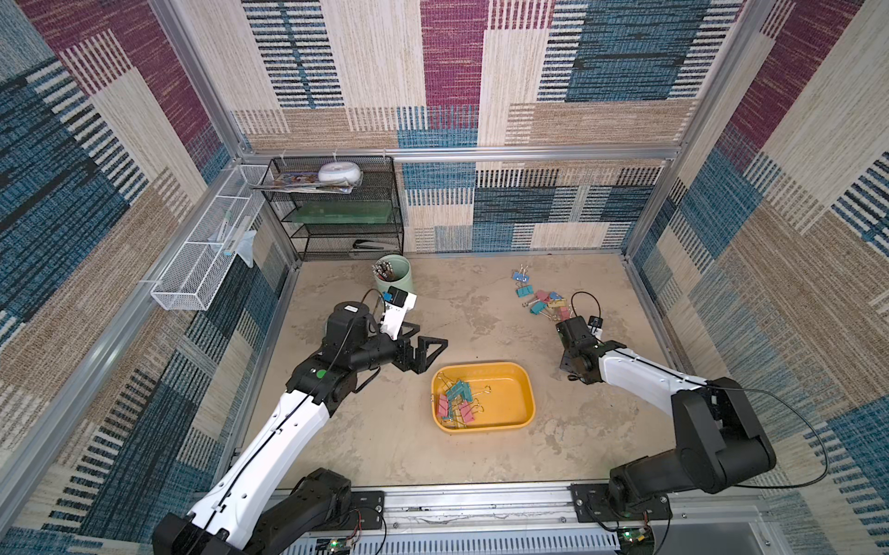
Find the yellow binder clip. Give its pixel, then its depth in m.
(459, 422), 0.847 m
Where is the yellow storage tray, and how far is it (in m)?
(510, 404), 0.891 m
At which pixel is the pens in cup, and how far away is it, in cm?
(383, 269), 95.4 cm
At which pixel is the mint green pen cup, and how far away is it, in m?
(402, 280), 0.963 m
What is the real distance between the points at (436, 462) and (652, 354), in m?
0.663
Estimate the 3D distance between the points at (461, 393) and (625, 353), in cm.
41.4
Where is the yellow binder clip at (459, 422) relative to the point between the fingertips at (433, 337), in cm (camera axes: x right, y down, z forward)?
5.7, 22.1, 12.3
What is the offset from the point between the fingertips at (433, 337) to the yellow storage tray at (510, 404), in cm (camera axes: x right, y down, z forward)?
18.7, 19.3, 16.7
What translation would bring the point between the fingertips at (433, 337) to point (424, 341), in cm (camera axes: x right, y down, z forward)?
-1.0, -0.8, -10.1
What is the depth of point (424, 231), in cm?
118.8
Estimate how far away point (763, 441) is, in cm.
45.1
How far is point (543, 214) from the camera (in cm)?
115.1
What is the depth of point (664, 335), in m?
1.077
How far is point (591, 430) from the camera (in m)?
0.856
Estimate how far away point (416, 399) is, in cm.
90.3
